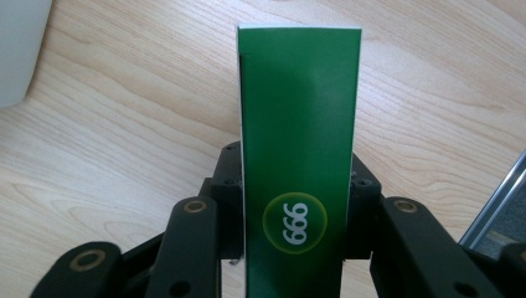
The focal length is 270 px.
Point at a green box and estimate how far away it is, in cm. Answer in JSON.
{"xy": [298, 60], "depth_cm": 6.4}
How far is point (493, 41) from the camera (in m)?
0.194
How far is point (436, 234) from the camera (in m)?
0.063
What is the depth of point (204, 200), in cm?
7.7
